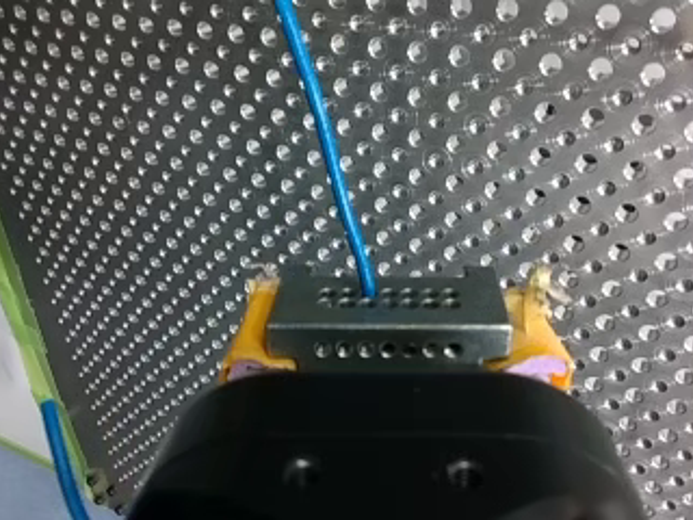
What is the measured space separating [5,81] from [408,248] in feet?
0.959

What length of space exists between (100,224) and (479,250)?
0.911 feet

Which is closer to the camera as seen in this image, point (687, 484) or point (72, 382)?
point (687, 484)

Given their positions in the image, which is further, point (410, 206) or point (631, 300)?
point (410, 206)

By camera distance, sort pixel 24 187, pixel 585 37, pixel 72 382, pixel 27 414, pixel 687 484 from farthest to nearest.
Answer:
1. pixel 27 414
2. pixel 72 382
3. pixel 24 187
4. pixel 687 484
5. pixel 585 37

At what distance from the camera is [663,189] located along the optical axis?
0.264 m

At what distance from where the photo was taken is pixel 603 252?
0.291m

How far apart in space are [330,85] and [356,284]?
0.212 m

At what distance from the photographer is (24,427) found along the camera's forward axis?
728mm

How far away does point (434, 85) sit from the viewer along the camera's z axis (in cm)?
29.3

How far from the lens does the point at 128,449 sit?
62.4cm

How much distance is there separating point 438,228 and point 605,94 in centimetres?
10.6

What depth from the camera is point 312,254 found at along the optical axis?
14.94 inches

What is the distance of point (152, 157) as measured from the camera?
1.343 feet

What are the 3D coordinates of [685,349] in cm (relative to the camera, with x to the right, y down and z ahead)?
(15.8, 4.2, 29.4)

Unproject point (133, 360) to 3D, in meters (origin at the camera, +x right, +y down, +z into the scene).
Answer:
(-0.172, 0.082, 0.536)

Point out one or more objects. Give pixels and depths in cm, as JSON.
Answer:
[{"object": "connector", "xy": [384, 310], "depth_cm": 11.8}, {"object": "table", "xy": [689, 163], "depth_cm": 25.4}]

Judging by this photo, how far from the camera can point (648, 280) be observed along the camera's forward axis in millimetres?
287
